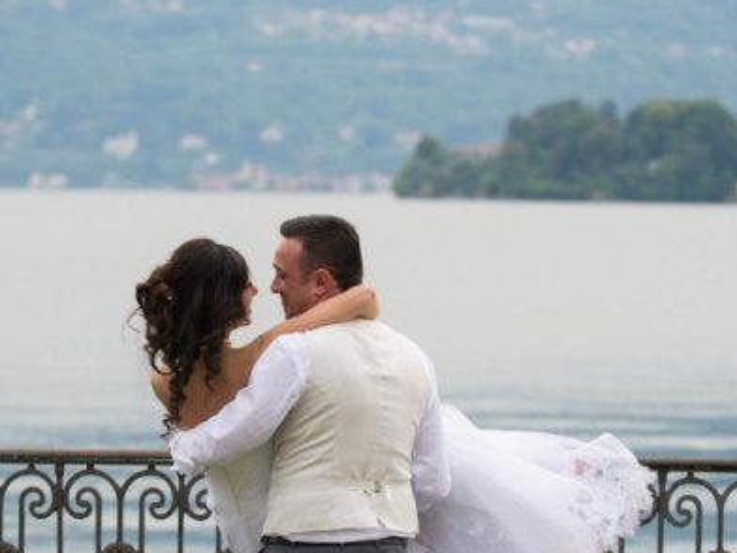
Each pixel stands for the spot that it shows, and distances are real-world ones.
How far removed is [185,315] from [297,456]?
0.48m

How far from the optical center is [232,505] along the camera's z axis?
1176cm

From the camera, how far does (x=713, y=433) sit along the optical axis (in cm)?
6828

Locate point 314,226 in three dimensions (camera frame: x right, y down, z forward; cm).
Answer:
(-14, -13, 1134)

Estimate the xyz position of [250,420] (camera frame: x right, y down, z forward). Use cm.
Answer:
(-31, 38, 1113)

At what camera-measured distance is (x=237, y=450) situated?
37.0ft

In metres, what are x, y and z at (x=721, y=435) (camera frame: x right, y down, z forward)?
(5.62, 2.53, 67.71)

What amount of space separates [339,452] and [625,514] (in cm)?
181

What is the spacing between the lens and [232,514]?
11791mm

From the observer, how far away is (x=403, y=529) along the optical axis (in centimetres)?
1150

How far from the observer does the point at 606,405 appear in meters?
76.7

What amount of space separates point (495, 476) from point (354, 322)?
1.21 meters

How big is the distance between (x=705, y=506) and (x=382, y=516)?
27996 millimetres

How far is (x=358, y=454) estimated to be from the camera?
1132cm

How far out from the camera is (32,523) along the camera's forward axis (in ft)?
147

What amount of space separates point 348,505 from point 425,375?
0.46m

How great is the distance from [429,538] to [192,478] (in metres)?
1.94

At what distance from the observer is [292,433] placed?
11.3 metres
